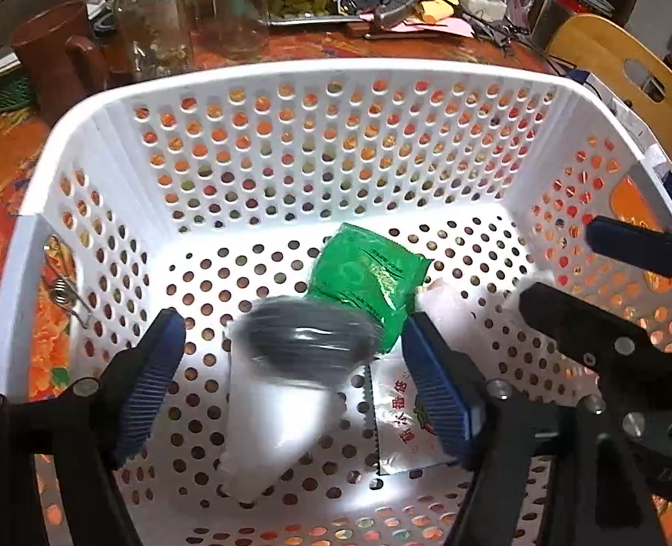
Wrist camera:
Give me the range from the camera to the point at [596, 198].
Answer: About 0.184 m.
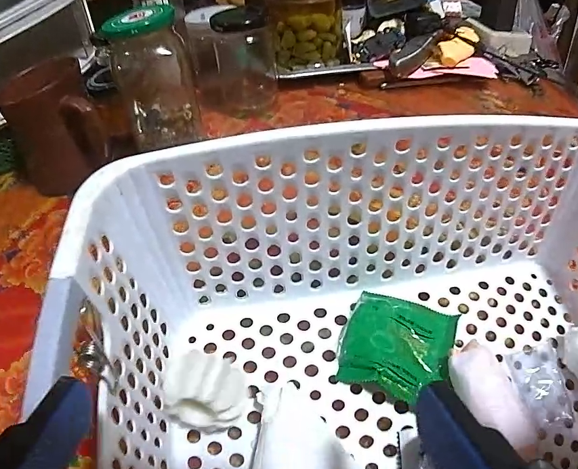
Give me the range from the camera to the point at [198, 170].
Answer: About 0.191 m.
